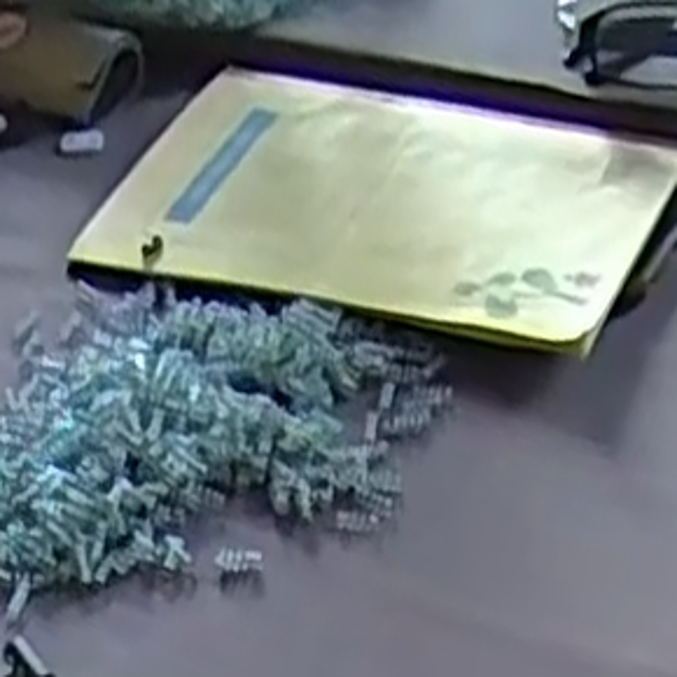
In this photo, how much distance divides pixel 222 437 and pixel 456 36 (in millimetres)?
292

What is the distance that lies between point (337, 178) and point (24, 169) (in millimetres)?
140

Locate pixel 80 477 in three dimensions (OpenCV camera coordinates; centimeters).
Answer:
(-8.2, 4.4, 48.8)

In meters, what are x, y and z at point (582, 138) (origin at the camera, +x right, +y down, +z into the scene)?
(0.098, -0.079, 0.639)

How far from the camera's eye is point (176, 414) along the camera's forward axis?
507 millimetres

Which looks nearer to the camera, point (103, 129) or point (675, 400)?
point (675, 400)

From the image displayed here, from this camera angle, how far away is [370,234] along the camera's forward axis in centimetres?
58.9

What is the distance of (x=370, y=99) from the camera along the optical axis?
26.79 inches

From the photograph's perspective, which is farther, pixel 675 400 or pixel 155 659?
pixel 675 400

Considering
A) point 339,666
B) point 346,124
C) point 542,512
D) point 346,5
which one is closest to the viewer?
point 339,666

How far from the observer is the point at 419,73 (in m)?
0.685

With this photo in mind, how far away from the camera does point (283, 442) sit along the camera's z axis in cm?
50.2

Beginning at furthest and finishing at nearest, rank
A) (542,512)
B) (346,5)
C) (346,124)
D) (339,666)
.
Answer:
(346,5)
(346,124)
(542,512)
(339,666)

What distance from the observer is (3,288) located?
23.36 inches

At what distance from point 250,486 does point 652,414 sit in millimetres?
134

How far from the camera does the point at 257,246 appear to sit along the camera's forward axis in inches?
23.07

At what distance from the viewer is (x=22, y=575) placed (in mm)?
465

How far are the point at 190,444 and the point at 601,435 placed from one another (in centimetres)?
13.4

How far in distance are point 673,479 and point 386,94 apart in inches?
10.18

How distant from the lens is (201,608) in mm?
459

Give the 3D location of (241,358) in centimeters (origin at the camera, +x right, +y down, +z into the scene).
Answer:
(-3.4, 0.7, 53.6)

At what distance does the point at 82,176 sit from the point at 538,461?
26.1cm
